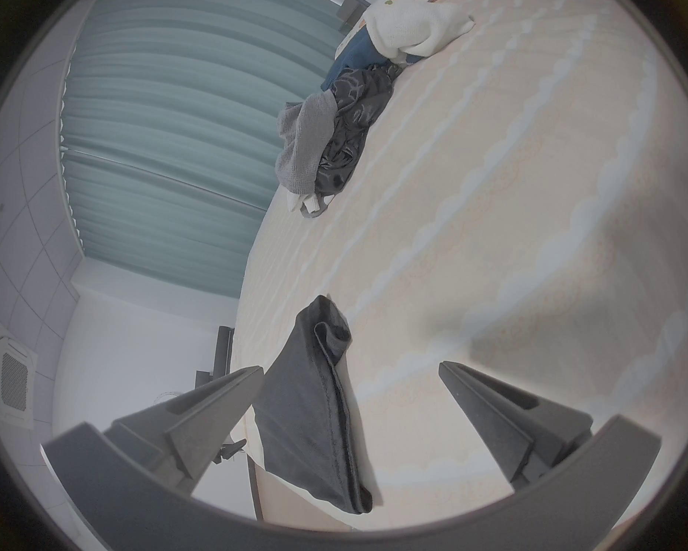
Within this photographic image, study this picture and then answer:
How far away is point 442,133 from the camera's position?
147 mm

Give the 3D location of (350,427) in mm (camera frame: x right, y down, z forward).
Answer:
(6, 146, 156)

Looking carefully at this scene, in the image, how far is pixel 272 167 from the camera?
1.394m

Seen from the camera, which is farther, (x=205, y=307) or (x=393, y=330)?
(x=205, y=307)

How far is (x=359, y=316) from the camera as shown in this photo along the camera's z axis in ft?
0.631

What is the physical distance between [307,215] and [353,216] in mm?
163

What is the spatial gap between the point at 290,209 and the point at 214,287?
104.49 inches

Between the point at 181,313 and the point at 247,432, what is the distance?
7.908 feet

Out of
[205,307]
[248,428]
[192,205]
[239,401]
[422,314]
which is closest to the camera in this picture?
[239,401]

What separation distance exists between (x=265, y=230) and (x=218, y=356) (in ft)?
6.783

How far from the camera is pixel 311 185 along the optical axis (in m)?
0.289

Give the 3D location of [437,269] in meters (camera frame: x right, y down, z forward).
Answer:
(0.068, -0.004, 0.131)

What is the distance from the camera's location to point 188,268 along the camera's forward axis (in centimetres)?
202.3

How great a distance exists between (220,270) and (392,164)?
2541 mm

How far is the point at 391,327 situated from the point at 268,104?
159.7 centimetres

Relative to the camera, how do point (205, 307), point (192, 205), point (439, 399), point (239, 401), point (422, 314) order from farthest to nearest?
point (205, 307), point (192, 205), point (422, 314), point (439, 399), point (239, 401)

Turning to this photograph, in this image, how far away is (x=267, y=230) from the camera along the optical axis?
40.22 inches

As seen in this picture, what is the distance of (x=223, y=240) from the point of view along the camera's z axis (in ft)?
6.085

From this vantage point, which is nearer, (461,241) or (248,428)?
(461,241)

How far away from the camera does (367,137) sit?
27.9 centimetres

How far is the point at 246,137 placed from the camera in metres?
1.152

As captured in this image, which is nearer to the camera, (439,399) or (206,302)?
(439,399)

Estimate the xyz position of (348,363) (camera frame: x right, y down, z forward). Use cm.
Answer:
(0.5, 9.0, 18.7)
